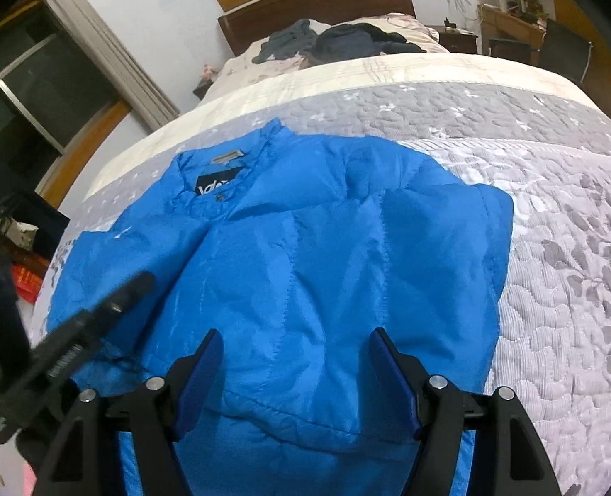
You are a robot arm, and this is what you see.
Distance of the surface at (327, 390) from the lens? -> about 116 millimetres
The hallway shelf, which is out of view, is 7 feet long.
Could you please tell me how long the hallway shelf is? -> The hallway shelf is 7 feet long.
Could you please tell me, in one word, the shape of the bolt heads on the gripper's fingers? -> Round
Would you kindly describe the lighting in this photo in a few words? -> Bright and fairly even
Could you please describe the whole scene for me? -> A bright blue padded garment lies folded on a bed with a pale grey, patterned quilted cover, with black gripper fingers in front of it. Behind it are some dark clothes near a wooden headboard, and there is a window with a curtain on the left.
